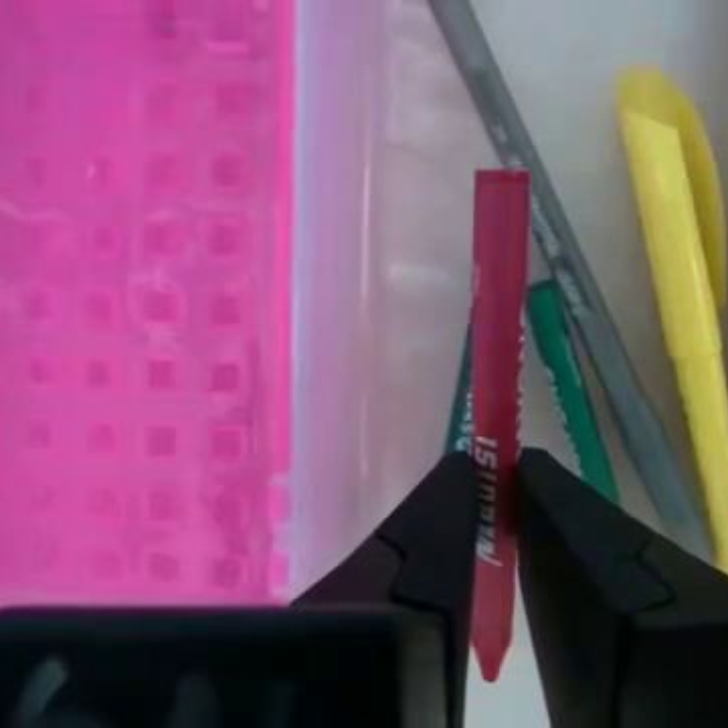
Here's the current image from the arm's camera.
If this photo were flipped left to right, would the red crayon near column 494, row 405 appear to the left or right of the yellow highlighter near column 684, row 385?
right
In a horizontally flipped copy of this photo, is the green crayon near column 567, row 395 to the right or left of the yellow highlighter near column 684, row 385?
right
If the red crayon near column 494, row 405 were knocked straight sideways toward the closer of the photo's left and right edges, which edge would it head for, right or left?
right
Rotating the image by a full turn, which half holds the green crayon near column 567, row 395, right or left?
right
If the gripper traveled in a straight line from the camera to each object, which trip would be shorter, the red crayon near column 494, row 405 or the yellow highlighter near column 684, row 385?
the red crayon
